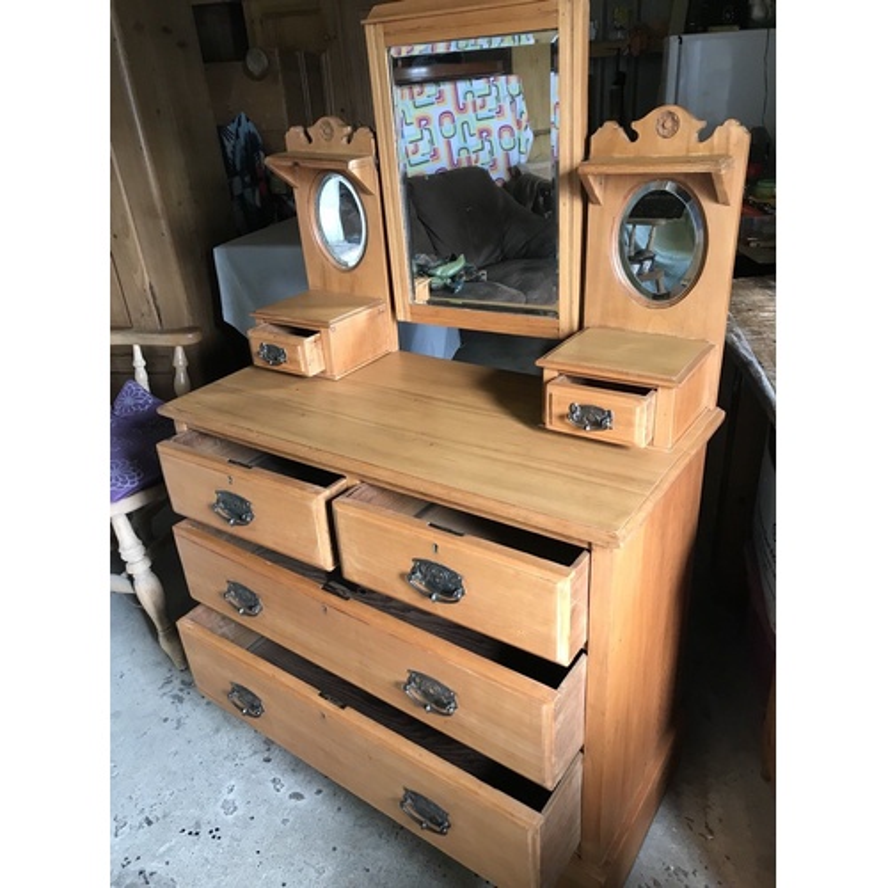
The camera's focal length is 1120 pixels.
From one end to the other, the chair in background is roughly 76 cm.
